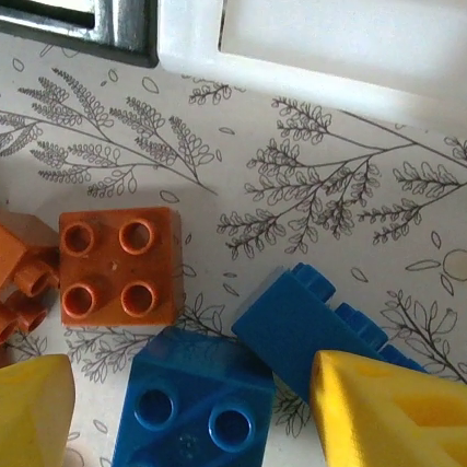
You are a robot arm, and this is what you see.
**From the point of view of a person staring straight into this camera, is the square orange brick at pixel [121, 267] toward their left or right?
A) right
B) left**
A

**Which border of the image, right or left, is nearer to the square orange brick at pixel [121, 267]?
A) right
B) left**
B

